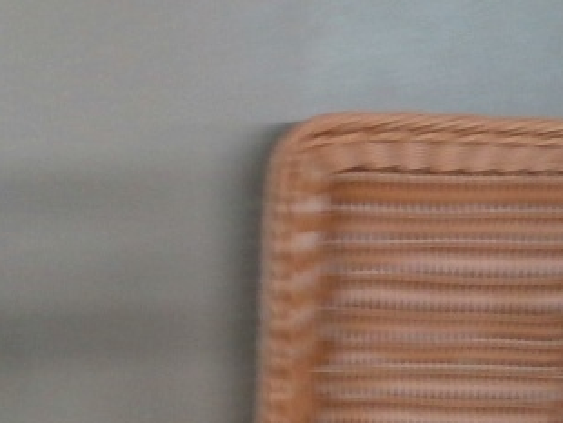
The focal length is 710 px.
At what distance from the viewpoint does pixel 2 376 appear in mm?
454

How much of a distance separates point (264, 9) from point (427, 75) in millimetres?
107

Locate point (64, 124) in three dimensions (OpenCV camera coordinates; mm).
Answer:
(-134, -53, 434)

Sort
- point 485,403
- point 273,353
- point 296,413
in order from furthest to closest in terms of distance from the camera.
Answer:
point 485,403, point 296,413, point 273,353

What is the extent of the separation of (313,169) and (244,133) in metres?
0.054

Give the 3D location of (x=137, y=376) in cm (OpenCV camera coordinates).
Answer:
(-9.6, 11.0, 45.8)

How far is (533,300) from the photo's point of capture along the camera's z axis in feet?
1.519

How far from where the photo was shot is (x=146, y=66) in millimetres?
431

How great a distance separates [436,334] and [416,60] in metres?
0.176

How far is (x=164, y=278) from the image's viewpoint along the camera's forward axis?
0.450m

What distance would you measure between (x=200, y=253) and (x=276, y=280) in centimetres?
7.2

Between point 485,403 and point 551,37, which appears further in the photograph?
point 485,403

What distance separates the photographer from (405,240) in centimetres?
45.2

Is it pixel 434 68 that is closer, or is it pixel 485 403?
pixel 434 68

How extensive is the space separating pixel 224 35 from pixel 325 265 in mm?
155

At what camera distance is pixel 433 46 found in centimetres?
43.9

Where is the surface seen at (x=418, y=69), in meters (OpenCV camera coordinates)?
(0.084, -0.086, 0.440)

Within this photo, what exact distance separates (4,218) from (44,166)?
0.043 meters

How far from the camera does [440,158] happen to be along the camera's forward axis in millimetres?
429

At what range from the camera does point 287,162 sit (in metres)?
0.390

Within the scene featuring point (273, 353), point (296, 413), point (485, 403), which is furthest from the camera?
point (485, 403)

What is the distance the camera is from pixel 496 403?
0.471 meters

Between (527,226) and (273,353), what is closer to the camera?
(273,353)
